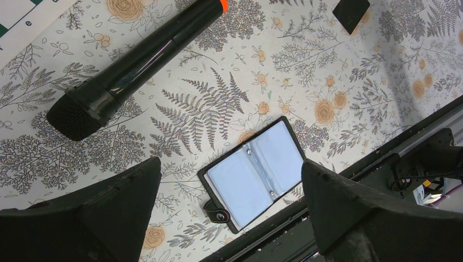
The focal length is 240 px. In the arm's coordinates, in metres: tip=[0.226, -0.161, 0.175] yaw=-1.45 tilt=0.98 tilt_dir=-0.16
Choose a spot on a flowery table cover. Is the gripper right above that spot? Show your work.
Flowery table cover: pixel (275, 63)
Spot straight below the gripper: (182, 153)
Gap right in the image ≈ 0.137 m
Gap up in the image ≈ 0.136 m
Image right, in the arm's axes = (cos(yaw), sin(yaw)) = (cos(-1.45), sin(-1.45)) = (0.121, -0.993)
Image up, in the arm's axes = (-sin(yaw), cos(yaw)) = (0.993, 0.121)
Move = gap right × image right + gap up × image up = 0.137 × (0.121, -0.993) + 0.136 × (0.993, 0.121) = (0.152, -0.120) m
Target = tip + move = (0.226, -0.161) + (0.152, -0.120) = (0.378, -0.281) m
Length of the move = √(0.152² + (-0.120)²) = 0.194 m
Lined up (within 0.02 m)? 0.194 ≥ 0.02, so no
